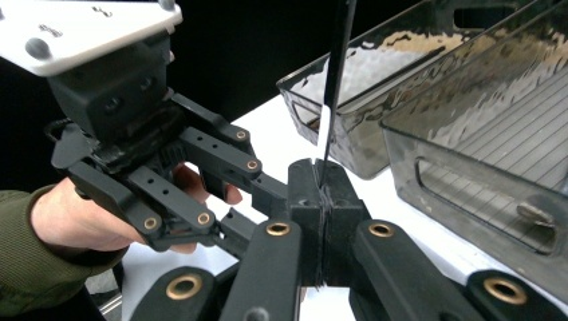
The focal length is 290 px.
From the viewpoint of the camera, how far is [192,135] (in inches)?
6.35

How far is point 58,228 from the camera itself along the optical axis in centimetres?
19.0

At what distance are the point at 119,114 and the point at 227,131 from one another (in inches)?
2.13

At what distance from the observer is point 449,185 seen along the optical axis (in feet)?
0.791

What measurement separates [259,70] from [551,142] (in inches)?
20.03

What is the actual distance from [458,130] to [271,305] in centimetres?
27.8

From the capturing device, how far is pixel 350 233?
0.077 metres

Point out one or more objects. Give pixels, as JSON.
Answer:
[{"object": "dark blade", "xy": [335, 74]}]

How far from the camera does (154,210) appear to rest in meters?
0.140

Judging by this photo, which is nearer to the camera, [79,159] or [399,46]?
[79,159]

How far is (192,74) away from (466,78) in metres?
0.491

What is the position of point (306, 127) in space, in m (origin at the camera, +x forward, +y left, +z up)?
(0.348, -0.027, 0.039)

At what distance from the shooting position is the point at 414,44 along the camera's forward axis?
0.427 meters

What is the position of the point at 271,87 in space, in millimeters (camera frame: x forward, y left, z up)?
(652, 28, 163)

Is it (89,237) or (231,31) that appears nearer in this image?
(89,237)

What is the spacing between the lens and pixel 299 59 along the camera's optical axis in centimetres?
65.0

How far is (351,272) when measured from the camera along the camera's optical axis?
3.08 inches

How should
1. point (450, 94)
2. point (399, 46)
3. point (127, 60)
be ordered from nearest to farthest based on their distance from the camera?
point (127, 60), point (450, 94), point (399, 46)
